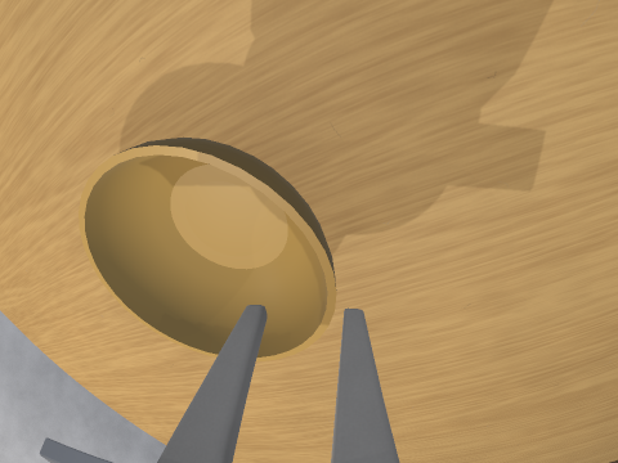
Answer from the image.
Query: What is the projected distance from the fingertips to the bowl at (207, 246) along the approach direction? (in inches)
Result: 1.7 inches along the approach axis.
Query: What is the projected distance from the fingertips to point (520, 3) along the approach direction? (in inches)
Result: 1.6 inches along the approach axis.
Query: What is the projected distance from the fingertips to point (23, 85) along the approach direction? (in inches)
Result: 1.9 inches along the approach axis.
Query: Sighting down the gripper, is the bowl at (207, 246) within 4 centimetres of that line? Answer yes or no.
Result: No
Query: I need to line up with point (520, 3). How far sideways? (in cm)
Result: Should be 6.7 centimetres to the right.
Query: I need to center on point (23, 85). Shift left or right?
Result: Left, judging by the image.
